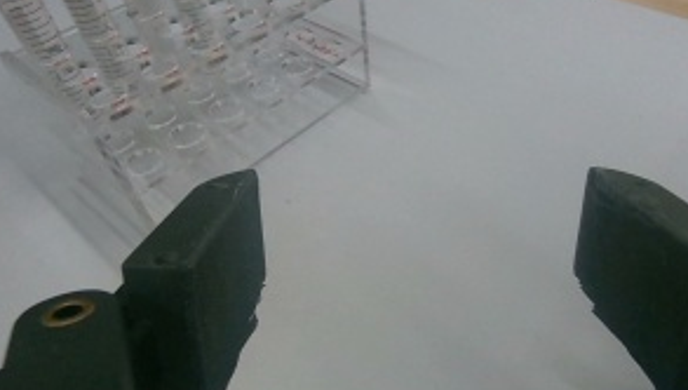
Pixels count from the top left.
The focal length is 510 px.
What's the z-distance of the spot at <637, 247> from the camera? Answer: 81 mm
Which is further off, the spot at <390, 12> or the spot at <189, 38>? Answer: The spot at <390, 12>
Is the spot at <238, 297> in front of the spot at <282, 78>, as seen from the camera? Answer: Yes
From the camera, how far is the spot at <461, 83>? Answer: 309 mm
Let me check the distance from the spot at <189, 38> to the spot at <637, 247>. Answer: 215 mm
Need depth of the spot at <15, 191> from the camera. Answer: 284 mm
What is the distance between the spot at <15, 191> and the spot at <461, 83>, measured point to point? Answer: 256 mm
